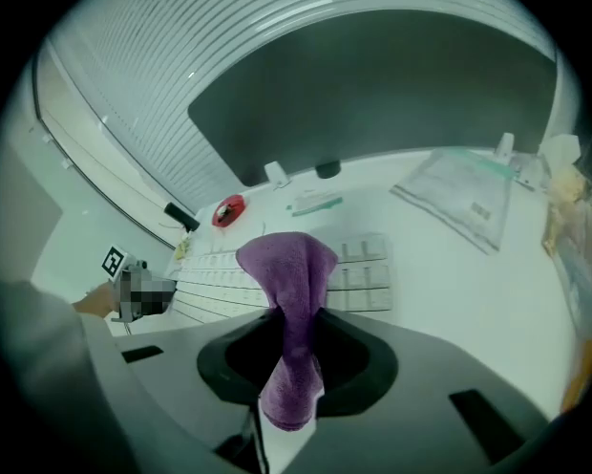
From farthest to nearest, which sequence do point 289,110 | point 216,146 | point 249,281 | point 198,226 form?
1. point 198,226
2. point 216,146
3. point 289,110
4. point 249,281

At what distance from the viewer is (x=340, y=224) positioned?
0.673 ft

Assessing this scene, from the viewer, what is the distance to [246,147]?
0.269 metres

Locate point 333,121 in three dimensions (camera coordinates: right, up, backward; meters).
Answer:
(0.065, 0.199, -0.206)

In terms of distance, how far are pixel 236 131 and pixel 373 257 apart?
1.054ft

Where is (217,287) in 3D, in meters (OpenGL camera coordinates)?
(-0.112, -0.072, -0.186)

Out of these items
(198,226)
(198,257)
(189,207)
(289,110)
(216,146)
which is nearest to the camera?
(289,110)

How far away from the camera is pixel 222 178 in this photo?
1.363 feet

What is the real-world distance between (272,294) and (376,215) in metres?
0.171

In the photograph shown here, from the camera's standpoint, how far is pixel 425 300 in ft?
0.356

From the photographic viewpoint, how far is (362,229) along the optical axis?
0.605 ft

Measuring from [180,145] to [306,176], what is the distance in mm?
397

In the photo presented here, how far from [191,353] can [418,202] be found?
26.1 centimetres

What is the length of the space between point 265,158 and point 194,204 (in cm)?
46.1

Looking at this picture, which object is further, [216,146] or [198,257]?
[216,146]

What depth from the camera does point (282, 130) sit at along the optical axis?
0.232 metres

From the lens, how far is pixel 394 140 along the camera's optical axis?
0.680 ft

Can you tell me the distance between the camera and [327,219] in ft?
0.722

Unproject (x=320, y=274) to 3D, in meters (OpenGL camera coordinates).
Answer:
(0.017, -0.027, -0.100)

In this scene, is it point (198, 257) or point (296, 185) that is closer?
point (198, 257)

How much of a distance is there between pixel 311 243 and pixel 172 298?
1.042 ft

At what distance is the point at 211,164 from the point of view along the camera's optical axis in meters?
0.377

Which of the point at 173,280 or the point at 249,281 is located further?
the point at 173,280
